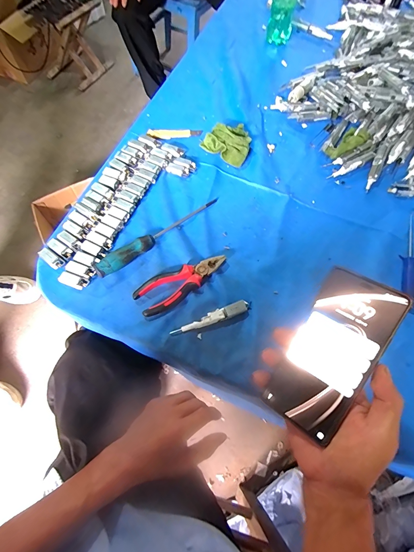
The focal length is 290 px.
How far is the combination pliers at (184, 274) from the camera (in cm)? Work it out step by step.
Edges: (142, 312), (223, 263)
Real size across the view ~ 15.3 cm
Size in the image = sqrt((223 - 142)**2 + (312 - 263)**2) = 95 px
Depth = focal length * real size / size in the image = 290 * 15.3 / 95 = 46.7 cm
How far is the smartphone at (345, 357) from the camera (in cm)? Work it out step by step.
Edges: (375, 281), (291, 423)
Real size across the view ~ 16.6 cm
Size in the image = sqrt((375 - 291)**2 + (423 - 281)**2) = 165 px
Depth = focal length * real size / size in the image = 290 * 16.6 / 165 = 29.2 cm
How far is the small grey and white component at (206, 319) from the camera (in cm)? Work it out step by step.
Edges: (170, 334), (249, 304)
Real size across the view ~ 13.1 cm
Size in the image = sqrt((249 - 170)**2 + (334 - 304)**2) = 85 px
Depth = focal length * real size / size in the image = 290 * 13.1 / 85 = 44.7 cm
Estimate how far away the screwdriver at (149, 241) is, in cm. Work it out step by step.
Edges: (96, 272), (217, 199)
Real size across the view ~ 24.4 cm
Size in the image = sqrt((217 - 96)**2 + (272 - 199)**2) = 141 px
Depth = focal length * real size / size in the image = 290 * 24.4 / 141 = 50.2 cm
